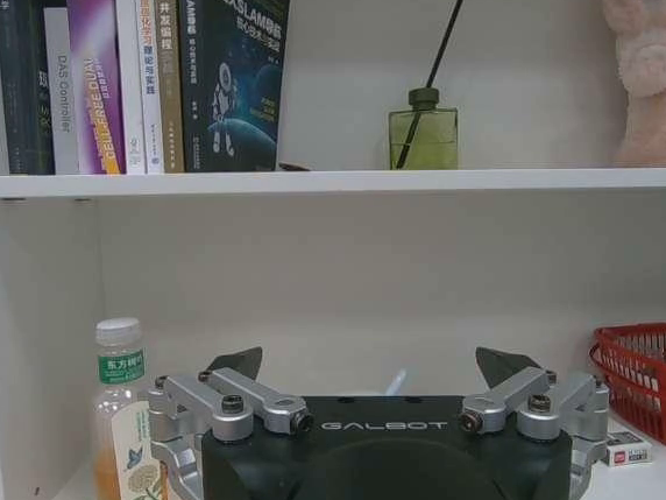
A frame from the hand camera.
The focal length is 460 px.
> How long would a straight line from the point at (x=439, y=331) to the point at (x=27, y=371) be?
a: 20 inches
b: 58 inches
c: 98 inches
d: 34 inches
a: 20 inches
> distance camera the point at (x=207, y=260)
a: 26 inches
b: 39 inches
a: 26 inches
> How much is the distance from the point at (x=314, y=384) to the point at (x=207, y=260)?
a: 5 inches
b: 9 inches
b: 9 inches
> Depth to the point at (x=27, y=371), please.
a: 19 inches
b: 81 inches
c: 50 inches
d: 30 inches
a: 19 inches
> Could you estimate how far the point at (x=108, y=312) is from the camera?
a: 14 inches
b: 49 inches
c: 26 inches
c: 26 inches
> camera to the point at (x=462, y=40) distance pls
a: 37 inches
b: 18 inches
c: 25 inches
d: 12 inches
c: 25 inches
